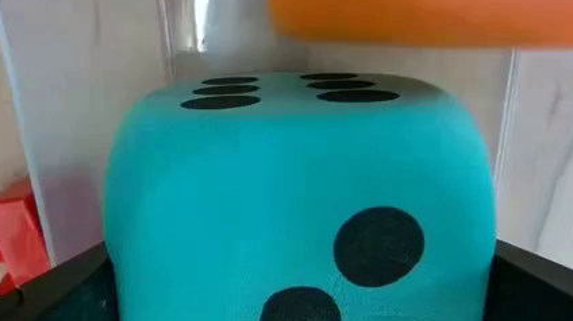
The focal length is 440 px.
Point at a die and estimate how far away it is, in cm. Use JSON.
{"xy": [299, 225], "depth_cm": 7.4}
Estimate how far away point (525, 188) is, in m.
0.160
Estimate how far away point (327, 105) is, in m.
0.081
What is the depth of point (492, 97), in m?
0.150
